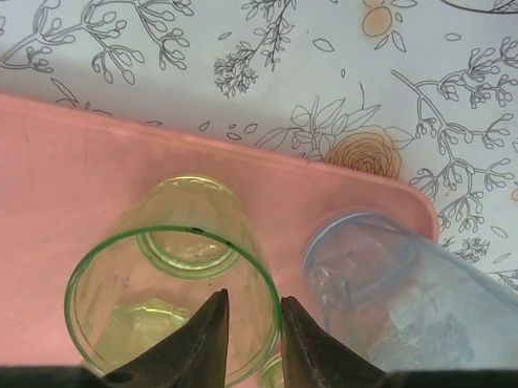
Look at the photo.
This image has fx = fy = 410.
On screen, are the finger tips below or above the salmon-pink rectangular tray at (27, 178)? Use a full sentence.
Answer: In the image, the finger tips are below the salmon-pink rectangular tray at (27, 178).
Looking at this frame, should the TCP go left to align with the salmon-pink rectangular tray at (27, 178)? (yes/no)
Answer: Yes.
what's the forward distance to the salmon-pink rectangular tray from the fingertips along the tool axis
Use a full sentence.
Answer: The forward distance from the fingertips along the gripper's pointing direction to the salmon-pink rectangular tray is 6.7cm.
